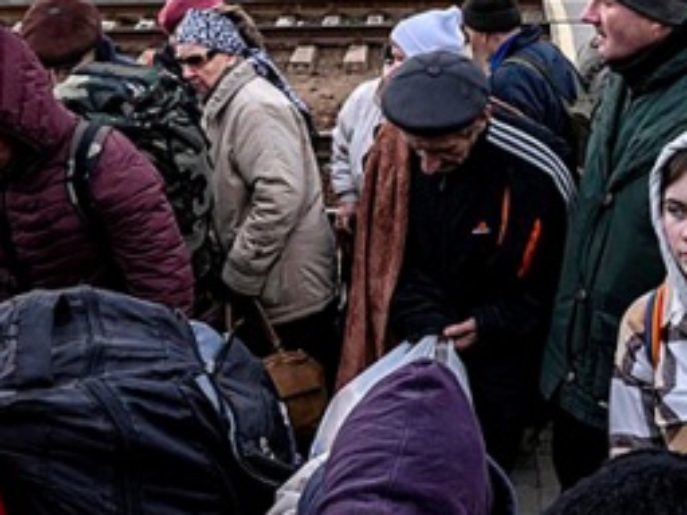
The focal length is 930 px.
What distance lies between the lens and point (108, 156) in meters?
3.07

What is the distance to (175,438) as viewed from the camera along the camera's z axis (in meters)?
2.05

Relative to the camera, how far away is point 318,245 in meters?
3.90

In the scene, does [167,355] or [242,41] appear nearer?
[167,355]

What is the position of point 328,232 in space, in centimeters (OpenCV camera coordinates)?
(-5, -11, 395)

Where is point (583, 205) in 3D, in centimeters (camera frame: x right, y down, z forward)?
(79, -17, 300)

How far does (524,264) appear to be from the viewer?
316 cm

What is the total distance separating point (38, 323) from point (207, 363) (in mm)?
359

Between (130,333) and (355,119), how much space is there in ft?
7.35

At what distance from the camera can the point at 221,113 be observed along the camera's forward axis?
12.6ft

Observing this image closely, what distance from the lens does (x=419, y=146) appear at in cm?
302

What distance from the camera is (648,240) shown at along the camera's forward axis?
2733 millimetres

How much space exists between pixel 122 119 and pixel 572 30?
6.71 m

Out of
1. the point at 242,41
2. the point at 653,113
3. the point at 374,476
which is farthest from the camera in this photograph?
the point at 242,41

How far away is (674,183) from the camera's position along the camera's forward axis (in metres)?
2.22

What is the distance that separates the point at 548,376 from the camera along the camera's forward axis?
3124 millimetres

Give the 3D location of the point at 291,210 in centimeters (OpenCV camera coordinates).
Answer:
(-19, -19, 373)

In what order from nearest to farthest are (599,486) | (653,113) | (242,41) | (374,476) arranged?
(599,486), (374,476), (653,113), (242,41)

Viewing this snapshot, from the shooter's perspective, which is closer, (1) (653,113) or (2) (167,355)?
(2) (167,355)

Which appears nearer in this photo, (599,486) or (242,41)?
(599,486)

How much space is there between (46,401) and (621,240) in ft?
5.40

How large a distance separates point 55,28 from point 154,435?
285 cm

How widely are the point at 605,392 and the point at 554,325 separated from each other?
0.94 feet
